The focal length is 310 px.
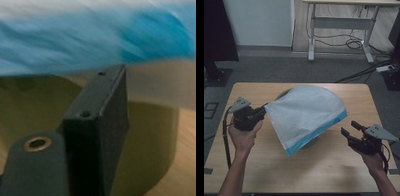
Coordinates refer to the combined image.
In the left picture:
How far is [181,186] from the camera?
288mm

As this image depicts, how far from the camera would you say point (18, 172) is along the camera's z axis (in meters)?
0.069

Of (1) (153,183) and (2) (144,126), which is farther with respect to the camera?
(1) (153,183)

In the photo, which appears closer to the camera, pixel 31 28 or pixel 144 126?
pixel 31 28

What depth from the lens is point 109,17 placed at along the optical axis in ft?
0.490

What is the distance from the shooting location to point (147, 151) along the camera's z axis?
10.23 inches

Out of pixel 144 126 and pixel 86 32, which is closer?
pixel 86 32

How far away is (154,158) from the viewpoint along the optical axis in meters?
0.272

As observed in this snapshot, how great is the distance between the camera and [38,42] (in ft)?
0.519

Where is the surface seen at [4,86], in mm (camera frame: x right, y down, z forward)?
(-55, -8, 208)

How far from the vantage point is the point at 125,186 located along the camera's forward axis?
274mm

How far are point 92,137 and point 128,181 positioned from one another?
203 mm

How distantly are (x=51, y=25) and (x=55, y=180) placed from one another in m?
0.104

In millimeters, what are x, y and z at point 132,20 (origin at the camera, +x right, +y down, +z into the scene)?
(16, -38, 147)

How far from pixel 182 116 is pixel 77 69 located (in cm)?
23.5

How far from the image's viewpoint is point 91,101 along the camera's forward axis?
87mm

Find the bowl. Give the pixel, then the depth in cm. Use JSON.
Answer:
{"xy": [12, 101], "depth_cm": 21.7}
